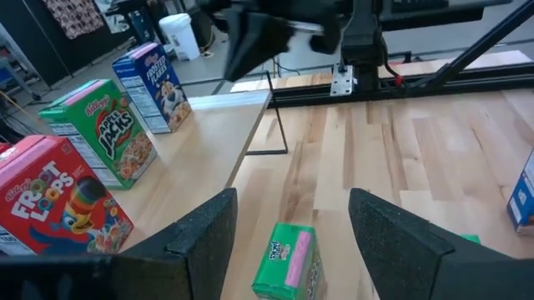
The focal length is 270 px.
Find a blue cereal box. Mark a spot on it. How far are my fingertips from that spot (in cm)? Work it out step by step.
Where the fingertips would meet: at (294, 199), depth ≈ 11.0 cm
Blue cereal box: at (143, 69), depth ≈ 37.3 cm
Ahead = object depth − fingertip depth = 37.3 − 11.0 = 26.3 cm
Right of the fingertips ≈ -18.4 cm
Down from the fingertips ≈ -13.5 cm
Distance = √(ahead² + right² + down²) = √(26.3² + (-18.4)² + (-13.5)²) = 34.8 cm
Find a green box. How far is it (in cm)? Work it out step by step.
Position in the image: (89, 117)
Edges: (71, 92), (142, 172)
Span in pixels = √((142 − 71)² + (172 − 92)²) = 107 px
Actual span ≈ 12.3 cm
Depth = focal length × actual span / span in pixels = 270 × 12.3 / 107 = 31.0 cm
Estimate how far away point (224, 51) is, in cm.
393.8
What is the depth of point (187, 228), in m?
0.071
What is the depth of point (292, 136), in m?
0.595
